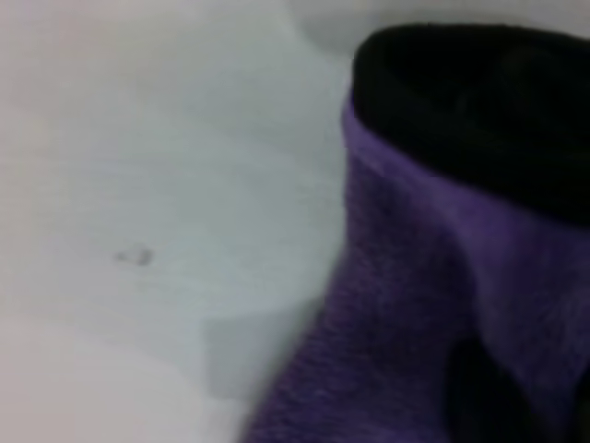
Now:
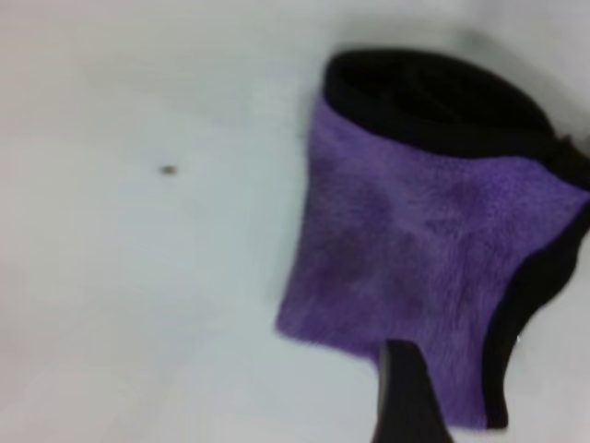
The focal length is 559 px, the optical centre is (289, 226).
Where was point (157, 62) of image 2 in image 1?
out of view
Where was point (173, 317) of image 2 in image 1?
out of view
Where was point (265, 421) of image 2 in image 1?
out of view
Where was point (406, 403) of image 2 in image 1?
on the gripper
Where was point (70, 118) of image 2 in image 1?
out of view
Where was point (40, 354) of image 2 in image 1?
out of view
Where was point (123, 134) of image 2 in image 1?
out of view
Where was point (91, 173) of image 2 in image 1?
out of view
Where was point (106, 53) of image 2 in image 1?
out of view
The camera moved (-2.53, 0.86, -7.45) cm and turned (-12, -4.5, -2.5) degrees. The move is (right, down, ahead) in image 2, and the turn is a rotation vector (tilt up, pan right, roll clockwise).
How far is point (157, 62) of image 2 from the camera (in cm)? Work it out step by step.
In image 1: out of view, so can't triangulate
Depth ≈ 19.5 cm
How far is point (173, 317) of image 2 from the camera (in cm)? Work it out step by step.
In image 1: out of view, so can't triangulate
Depth ≈ 25.9 cm
